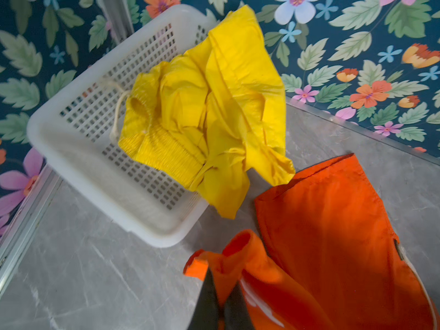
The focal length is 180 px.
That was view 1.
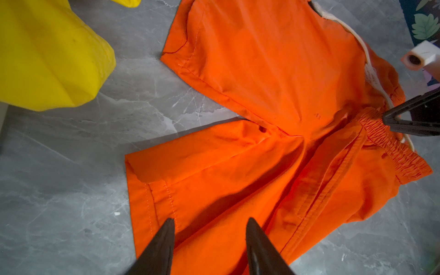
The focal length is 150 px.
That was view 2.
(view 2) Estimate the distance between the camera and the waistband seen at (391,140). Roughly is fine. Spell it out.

Twenty-nine centimetres

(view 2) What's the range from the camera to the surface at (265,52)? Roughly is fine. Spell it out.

Twenty-seven centimetres

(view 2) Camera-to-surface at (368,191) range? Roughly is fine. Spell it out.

Twenty-eight centimetres

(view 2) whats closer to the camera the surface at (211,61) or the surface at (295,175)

The surface at (211,61)

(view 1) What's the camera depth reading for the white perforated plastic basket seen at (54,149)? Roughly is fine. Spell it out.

Twenty-six centimetres

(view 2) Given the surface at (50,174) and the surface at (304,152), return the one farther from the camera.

The surface at (304,152)

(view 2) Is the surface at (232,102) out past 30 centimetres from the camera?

No

